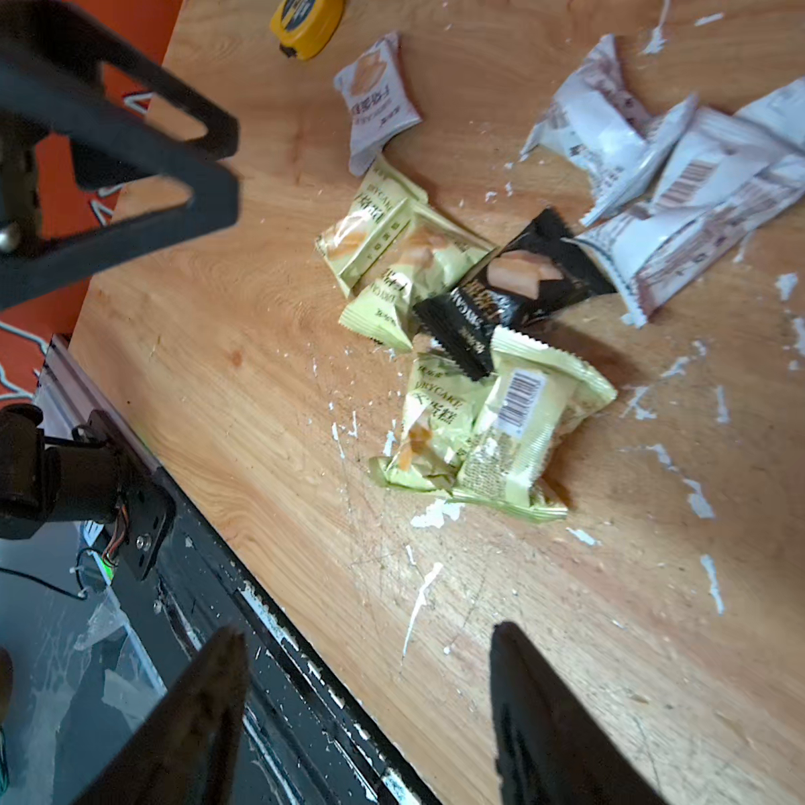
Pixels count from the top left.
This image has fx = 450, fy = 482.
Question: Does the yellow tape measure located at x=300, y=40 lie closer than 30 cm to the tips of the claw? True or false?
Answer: False.

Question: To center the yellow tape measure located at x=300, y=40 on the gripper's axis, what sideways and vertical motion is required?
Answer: To line the gripper up with the yellow tape measure located at x=300, y=40 in its own frame, it should move 5.5 cm to the left and 16.1 cm up.

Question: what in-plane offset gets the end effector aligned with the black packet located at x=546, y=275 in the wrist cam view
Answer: To aim the arm at the black packet located at x=546, y=275, jog it 8.1 cm to the right and 4.1 cm up.

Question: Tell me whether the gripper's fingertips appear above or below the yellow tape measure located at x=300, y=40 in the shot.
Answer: In the shot, the gripper's fingertips are below the yellow tape measure located at x=300, y=40.

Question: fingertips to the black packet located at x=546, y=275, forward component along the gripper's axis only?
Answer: In the gripper's forward direction, the gap from the tips to the black packet located at x=546, y=275 measures 14.4 cm.

